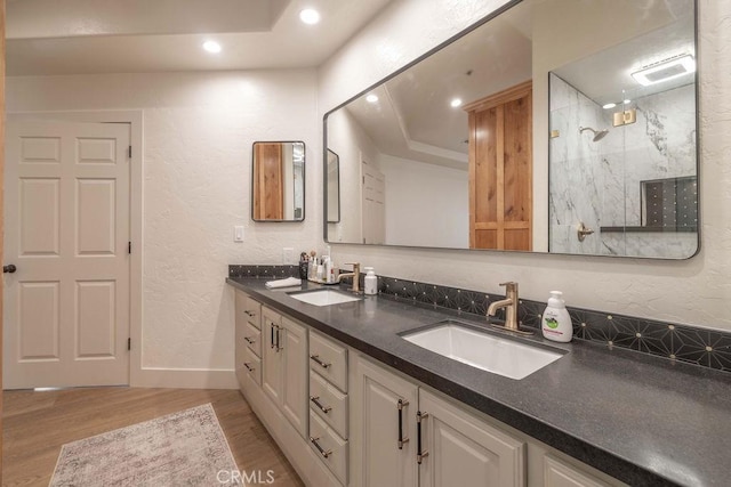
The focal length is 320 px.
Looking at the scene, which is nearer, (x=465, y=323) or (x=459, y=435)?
(x=459, y=435)

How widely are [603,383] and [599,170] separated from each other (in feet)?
2.15

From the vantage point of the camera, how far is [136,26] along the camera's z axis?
2.08 meters

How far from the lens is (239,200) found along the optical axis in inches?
101

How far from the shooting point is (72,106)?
2.52 meters

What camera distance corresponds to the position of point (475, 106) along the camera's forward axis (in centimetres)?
139

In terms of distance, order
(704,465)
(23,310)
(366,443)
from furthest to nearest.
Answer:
1. (23,310)
2. (366,443)
3. (704,465)

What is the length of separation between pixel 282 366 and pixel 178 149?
1.93m

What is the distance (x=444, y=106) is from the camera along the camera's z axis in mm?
1533

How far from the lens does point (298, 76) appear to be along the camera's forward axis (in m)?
2.54

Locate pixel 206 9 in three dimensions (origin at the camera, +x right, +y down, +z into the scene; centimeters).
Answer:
(-102, -150, 208)

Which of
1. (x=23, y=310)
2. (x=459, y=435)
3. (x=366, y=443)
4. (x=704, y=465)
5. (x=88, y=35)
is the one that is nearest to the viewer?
(x=704, y=465)

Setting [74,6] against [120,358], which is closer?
[74,6]

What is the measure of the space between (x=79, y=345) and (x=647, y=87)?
11.9ft

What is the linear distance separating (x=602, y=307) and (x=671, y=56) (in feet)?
2.44

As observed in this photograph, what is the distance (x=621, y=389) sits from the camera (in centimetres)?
72

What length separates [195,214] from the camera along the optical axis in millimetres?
2549

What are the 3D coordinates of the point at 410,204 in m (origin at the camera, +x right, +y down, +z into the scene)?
(0.24, -0.21, 1.74)

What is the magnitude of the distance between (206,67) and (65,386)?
8.83 ft

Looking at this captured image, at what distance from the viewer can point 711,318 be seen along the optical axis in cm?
84

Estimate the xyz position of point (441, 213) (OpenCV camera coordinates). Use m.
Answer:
(0.36, -0.14, 1.55)

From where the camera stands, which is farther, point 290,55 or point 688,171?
point 290,55

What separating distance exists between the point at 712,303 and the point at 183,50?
3.00 metres
